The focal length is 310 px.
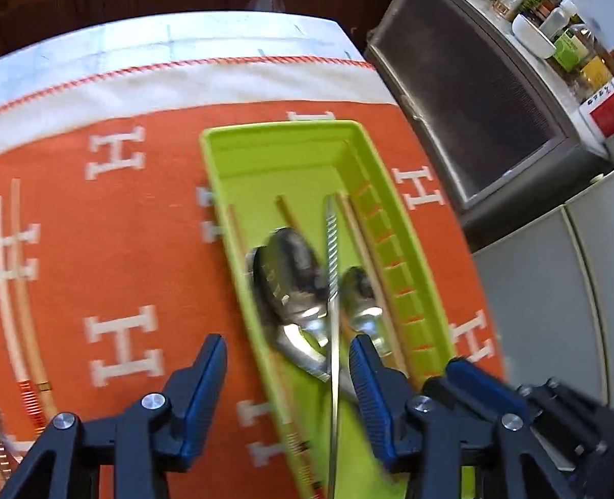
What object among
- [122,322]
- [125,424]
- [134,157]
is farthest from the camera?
[134,157]

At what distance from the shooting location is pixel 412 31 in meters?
0.626

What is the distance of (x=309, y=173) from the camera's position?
0.807ft

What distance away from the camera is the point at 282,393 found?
0.178 metres

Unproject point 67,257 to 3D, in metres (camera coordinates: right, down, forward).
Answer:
(-0.162, 0.003, 0.168)

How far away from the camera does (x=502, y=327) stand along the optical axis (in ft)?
1.906

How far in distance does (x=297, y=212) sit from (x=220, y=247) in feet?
0.203

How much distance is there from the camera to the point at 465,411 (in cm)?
12.1

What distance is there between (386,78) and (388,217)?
0.716 m

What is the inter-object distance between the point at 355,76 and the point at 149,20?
27.5 centimetres

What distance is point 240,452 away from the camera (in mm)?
160

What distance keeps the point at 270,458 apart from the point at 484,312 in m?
0.222

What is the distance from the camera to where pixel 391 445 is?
6.6 centimetres

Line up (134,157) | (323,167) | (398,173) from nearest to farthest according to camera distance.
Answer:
(134,157) → (323,167) → (398,173)

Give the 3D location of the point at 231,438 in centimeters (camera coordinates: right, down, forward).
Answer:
(-4.5, 11.5, 16.2)

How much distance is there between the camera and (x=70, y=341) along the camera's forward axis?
0.495ft

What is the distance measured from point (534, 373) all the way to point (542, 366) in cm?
2.8

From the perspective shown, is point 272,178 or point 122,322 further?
point 272,178

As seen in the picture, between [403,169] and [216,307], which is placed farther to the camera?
[403,169]

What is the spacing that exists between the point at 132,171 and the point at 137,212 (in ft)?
0.120

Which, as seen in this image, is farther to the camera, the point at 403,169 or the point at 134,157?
the point at 403,169

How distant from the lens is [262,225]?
0.218 metres

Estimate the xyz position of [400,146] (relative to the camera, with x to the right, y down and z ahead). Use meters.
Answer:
(0.097, -0.105, 0.299)
